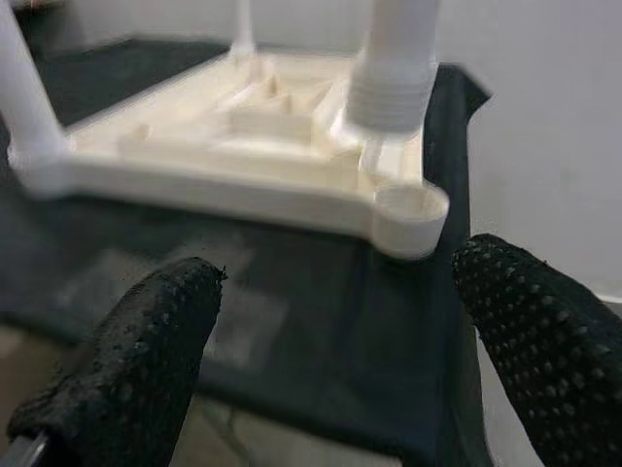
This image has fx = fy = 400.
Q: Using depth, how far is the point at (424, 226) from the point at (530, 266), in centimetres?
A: Around 19.6 centimetres
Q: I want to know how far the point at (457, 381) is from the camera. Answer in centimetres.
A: Around 21.0 centimetres
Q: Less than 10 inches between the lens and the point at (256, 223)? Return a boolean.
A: False
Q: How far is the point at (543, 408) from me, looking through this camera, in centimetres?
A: Around 7.0 centimetres
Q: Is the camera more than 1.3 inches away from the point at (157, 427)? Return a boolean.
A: True
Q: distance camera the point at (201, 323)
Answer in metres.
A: Around 0.087 metres
